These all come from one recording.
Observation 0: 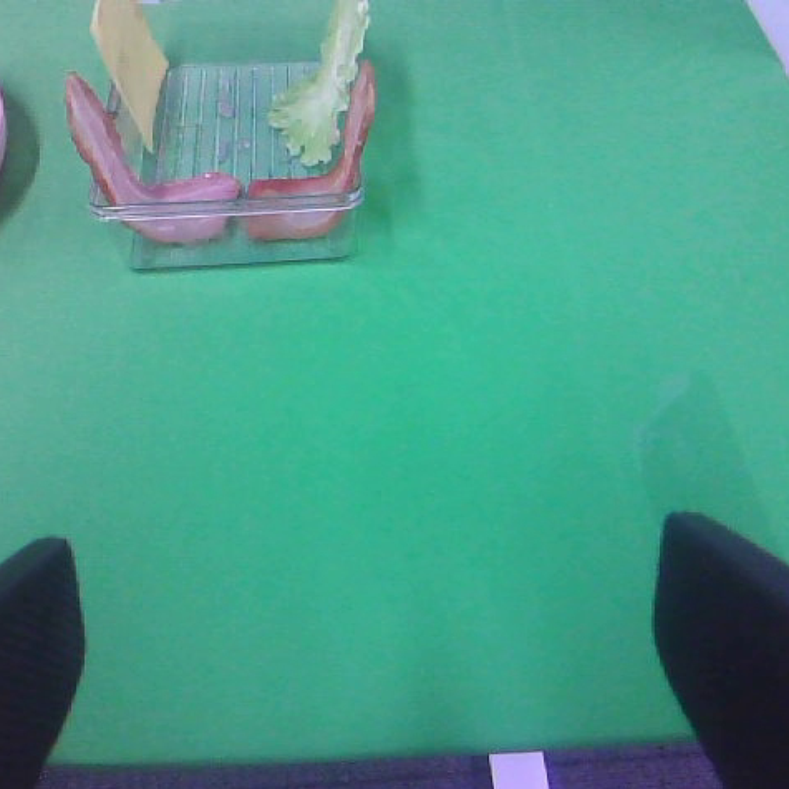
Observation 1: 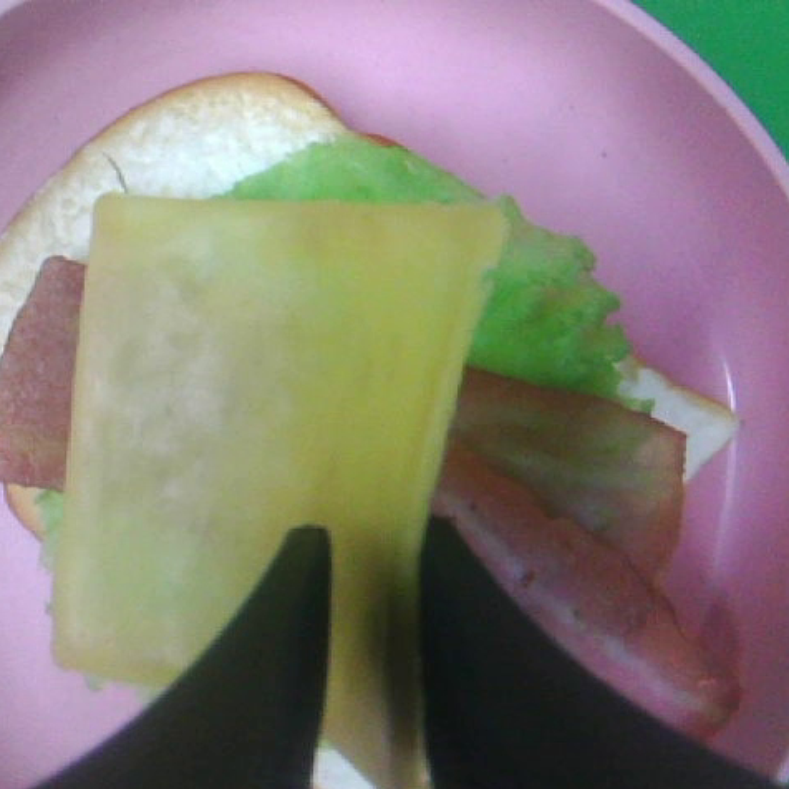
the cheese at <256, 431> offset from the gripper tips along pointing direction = 1 centimetre
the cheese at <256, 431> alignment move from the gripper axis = 1 centimetre to the left, then 2 centimetres up
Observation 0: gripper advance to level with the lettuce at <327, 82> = 41 centimetres
